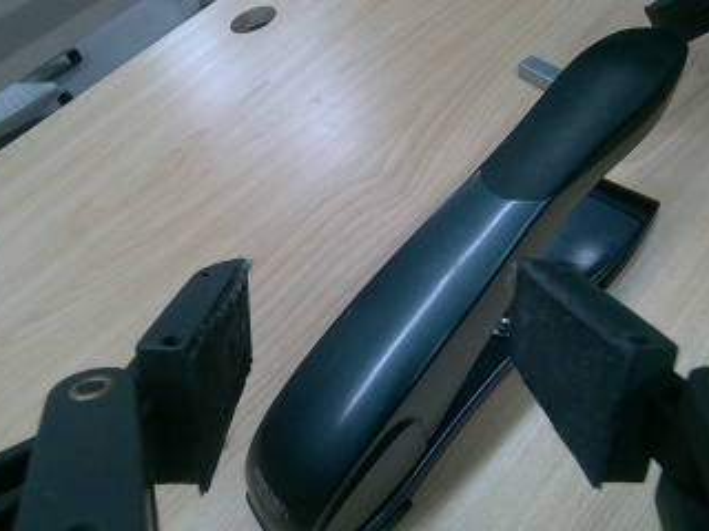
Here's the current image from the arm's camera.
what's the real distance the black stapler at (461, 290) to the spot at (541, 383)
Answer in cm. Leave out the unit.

6.2

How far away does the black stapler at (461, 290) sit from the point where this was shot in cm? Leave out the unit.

15.3

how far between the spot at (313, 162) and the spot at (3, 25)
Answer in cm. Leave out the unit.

130.9

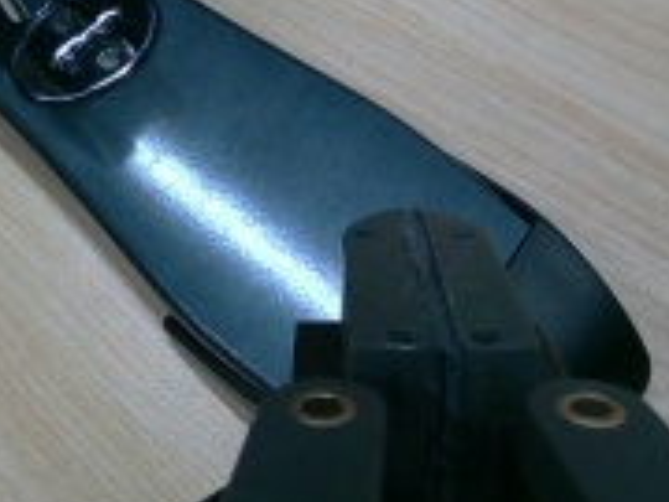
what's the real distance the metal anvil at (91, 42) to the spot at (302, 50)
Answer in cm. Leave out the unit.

4.0

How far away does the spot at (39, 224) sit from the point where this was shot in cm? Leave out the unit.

14.7

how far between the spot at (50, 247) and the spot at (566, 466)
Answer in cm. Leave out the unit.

10.9

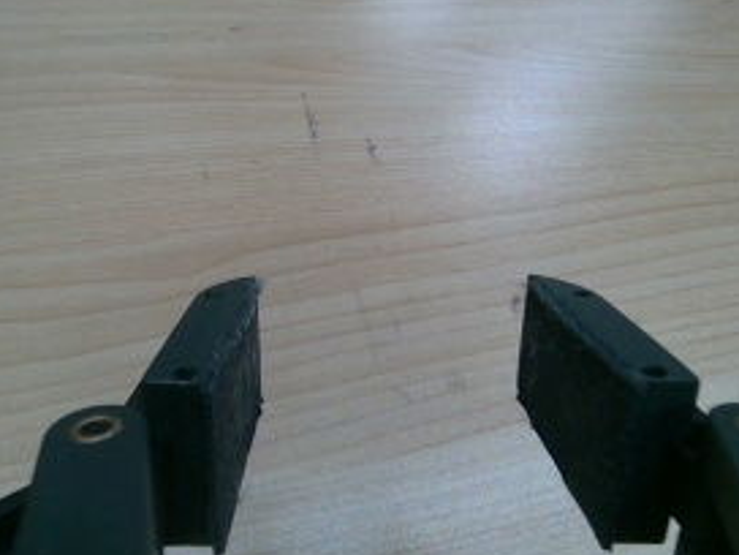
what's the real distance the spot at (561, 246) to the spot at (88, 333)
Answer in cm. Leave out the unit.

15.7

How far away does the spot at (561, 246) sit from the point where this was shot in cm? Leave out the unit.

20.9

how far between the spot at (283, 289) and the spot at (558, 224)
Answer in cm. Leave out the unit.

10.2

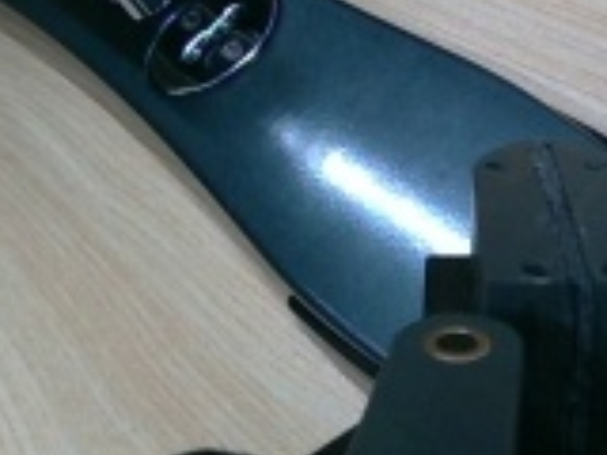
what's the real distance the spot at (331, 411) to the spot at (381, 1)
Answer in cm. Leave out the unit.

8.6

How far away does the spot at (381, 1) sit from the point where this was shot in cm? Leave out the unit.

16.7

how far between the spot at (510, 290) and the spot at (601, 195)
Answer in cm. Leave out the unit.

2.0

